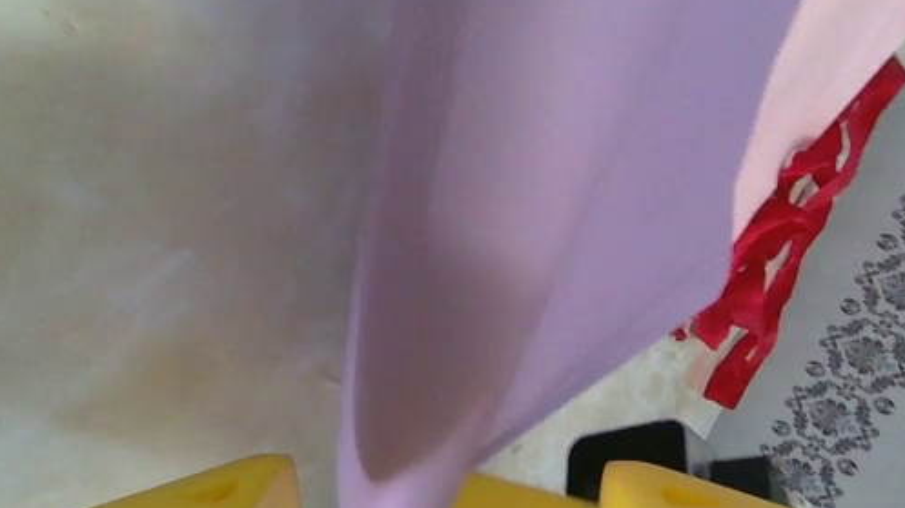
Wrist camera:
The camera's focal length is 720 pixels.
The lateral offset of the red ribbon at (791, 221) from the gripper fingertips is 7.4 in to the right.
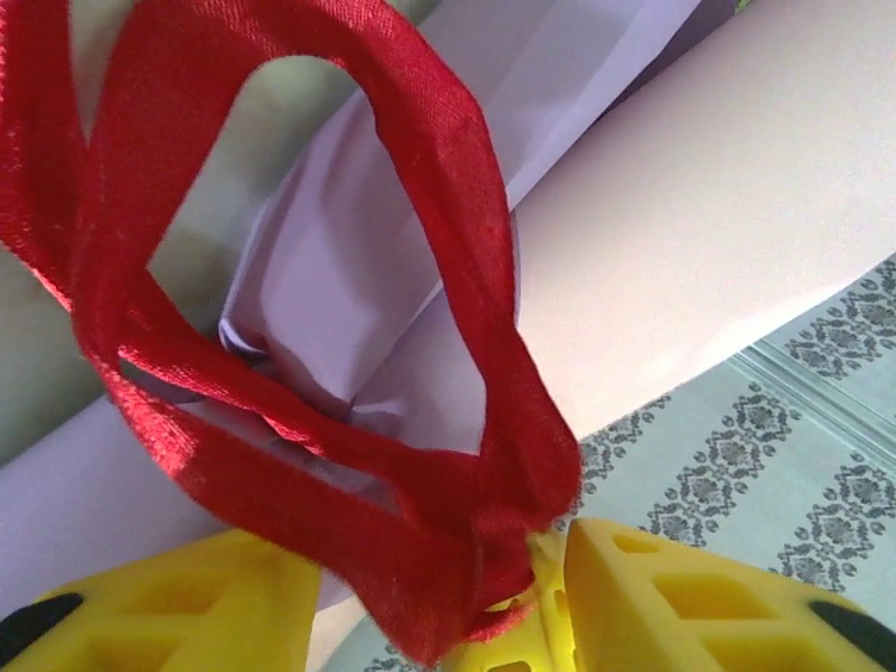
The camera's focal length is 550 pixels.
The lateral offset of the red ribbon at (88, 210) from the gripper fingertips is 1.9 in to the left.
